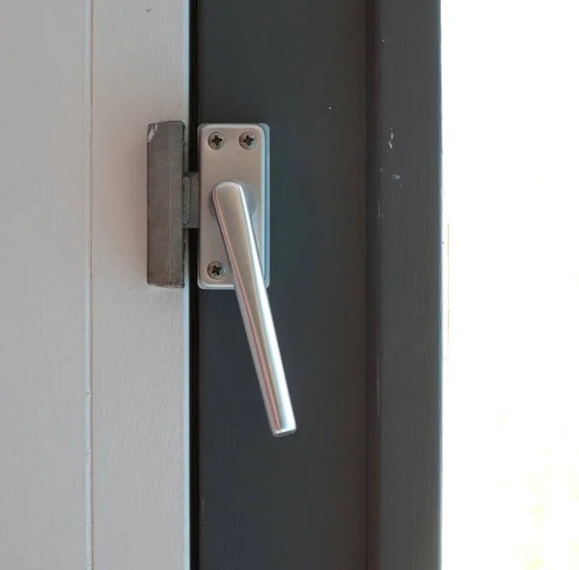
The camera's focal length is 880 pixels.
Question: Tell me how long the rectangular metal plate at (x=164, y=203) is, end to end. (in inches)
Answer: 2.8

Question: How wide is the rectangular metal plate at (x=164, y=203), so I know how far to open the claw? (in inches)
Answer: 0.6

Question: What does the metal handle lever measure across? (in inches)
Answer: 0.5

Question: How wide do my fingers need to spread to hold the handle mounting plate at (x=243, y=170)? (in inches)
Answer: 1.1

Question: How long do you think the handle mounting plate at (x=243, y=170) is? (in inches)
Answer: 2.8

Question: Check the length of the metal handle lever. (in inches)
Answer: 4.1

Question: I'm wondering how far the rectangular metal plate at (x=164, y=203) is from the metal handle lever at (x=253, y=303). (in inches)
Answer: 2.4

